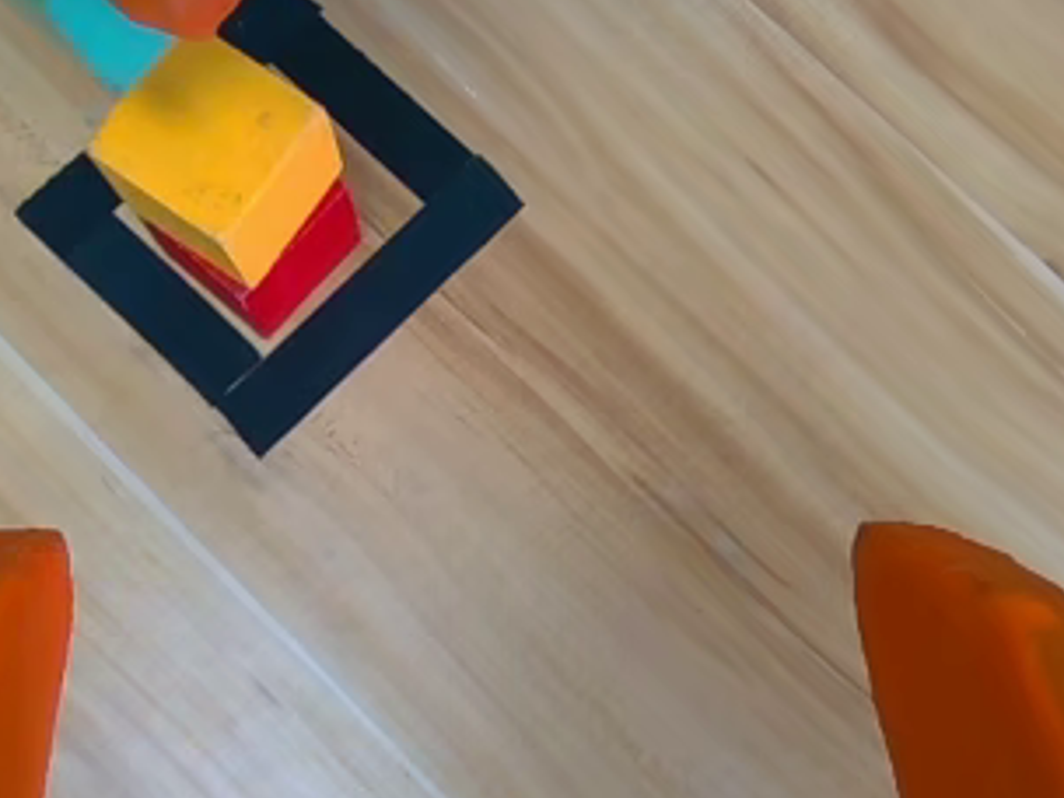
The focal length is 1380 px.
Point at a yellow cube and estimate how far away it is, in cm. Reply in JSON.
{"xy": [218, 152], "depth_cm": 30.6}
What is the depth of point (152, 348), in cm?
38.4
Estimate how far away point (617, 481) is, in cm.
37.1
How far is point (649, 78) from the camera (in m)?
0.387
